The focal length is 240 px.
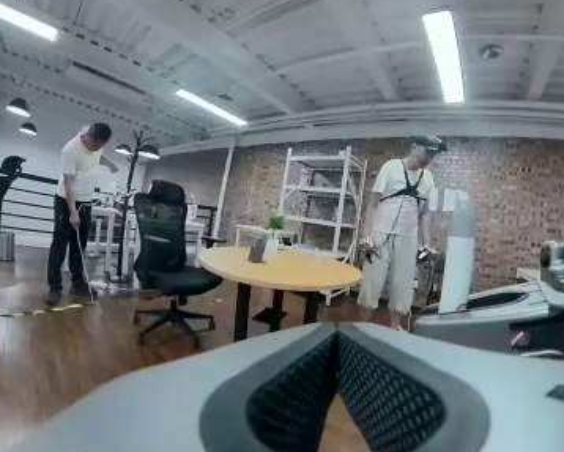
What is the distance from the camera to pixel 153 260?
2.67 metres

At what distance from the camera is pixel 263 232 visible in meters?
5.60

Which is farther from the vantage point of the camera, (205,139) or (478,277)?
(205,139)

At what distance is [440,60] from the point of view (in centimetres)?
201.7

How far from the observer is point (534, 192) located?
2.84 meters

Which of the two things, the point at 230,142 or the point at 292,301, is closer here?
the point at 292,301

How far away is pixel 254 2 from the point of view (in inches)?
108.79

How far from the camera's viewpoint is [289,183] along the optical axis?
6.42m

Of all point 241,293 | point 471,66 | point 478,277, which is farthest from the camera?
point 478,277

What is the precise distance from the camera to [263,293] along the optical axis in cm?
474.4

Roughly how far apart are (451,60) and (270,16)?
9.350ft

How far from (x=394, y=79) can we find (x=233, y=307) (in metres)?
5.03

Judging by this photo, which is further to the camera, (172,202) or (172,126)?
(172,126)

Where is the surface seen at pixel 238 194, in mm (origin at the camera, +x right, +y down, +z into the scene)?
(-1401, -994, 7750)

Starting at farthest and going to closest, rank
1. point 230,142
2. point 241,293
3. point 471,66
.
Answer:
point 230,142
point 471,66
point 241,293

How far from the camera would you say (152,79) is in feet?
18.49

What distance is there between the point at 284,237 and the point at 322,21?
4573 mm

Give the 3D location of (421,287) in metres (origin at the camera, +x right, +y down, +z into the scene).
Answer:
(2.763, 1.333, 4.253)

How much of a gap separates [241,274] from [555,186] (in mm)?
5442

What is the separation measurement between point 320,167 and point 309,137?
1164mm

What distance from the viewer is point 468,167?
3690 mm

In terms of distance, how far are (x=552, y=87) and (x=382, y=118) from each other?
3.71 meters

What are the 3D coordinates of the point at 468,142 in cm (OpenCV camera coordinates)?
(373.9, -168.3, 367.3)
